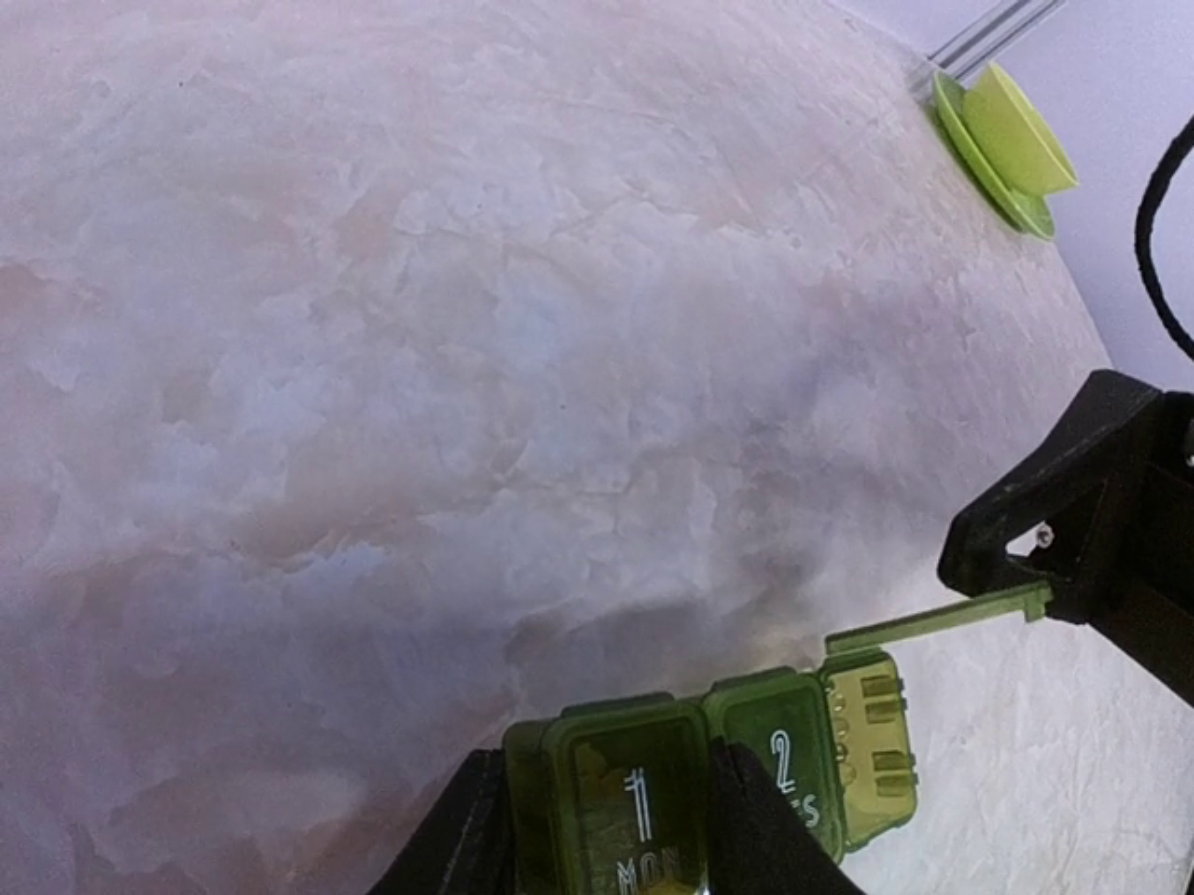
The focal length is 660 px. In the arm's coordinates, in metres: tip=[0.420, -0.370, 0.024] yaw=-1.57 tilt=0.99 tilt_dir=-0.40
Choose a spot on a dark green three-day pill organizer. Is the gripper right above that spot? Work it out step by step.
Dark green three-day pill organizer: pixel (607, 774)
Going straight down, the gripper lands at: (607, 774)
Gap right in the image ≈ -0.003 m
Gap up in the image ≈ 0.001 m
Image right, in the arm's axes = (cos(yaw), sin(yaw)) = (cos(-1.57), sin(-1.57)) = (0.001, -1.000)
Image up, in the arm's axes = (-sin(yaw), cos(yaw)) = (1.000, 0.001)
Move = gap right × image right + gap up × image up = -0.003 × (0.001, -1.000) + 0.001 × (1.000, 0.001) = (0.001, 0.003) m
New position = tip + move = (0.420, -0.370) + (0.001, 0.003) = (0.421, -0.367) m
Distance to move = √(0.001² + 0.003²) = 0.003 m
Lined up (within 0.02 m)? 0.003 < 0.02, so yes
